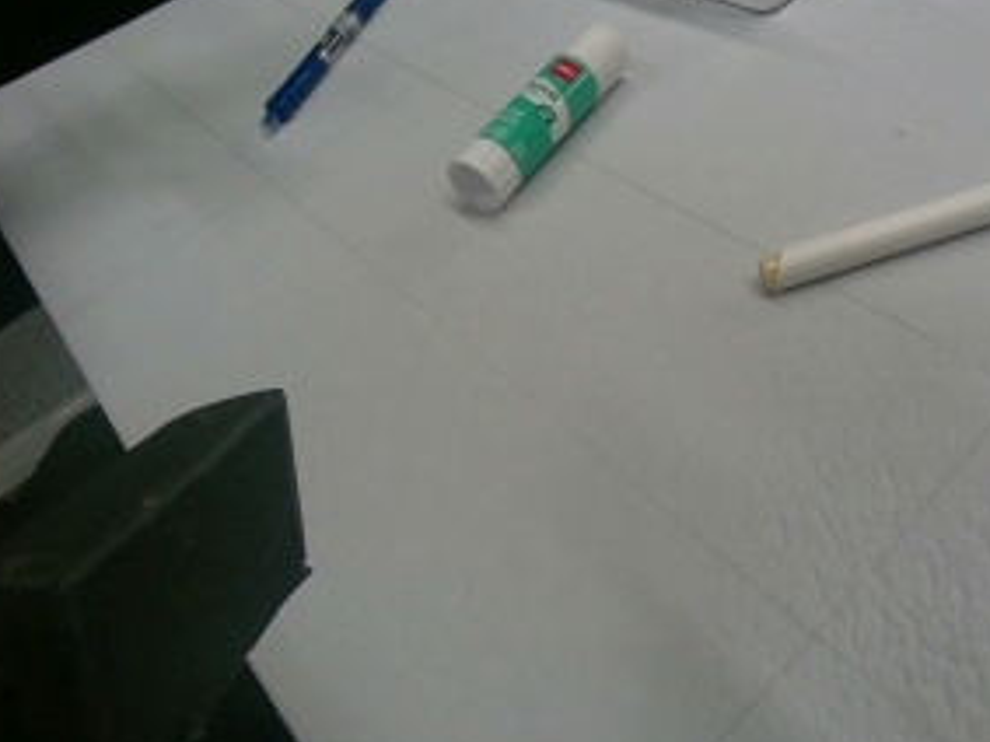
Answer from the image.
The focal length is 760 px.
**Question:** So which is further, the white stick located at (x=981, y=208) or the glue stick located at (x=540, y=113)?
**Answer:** glue stick

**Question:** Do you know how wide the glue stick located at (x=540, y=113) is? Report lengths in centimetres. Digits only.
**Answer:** 2.4

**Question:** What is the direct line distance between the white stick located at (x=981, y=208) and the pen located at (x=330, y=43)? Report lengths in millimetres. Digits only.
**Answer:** 330

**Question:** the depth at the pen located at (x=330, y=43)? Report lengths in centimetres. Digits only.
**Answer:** 39.9

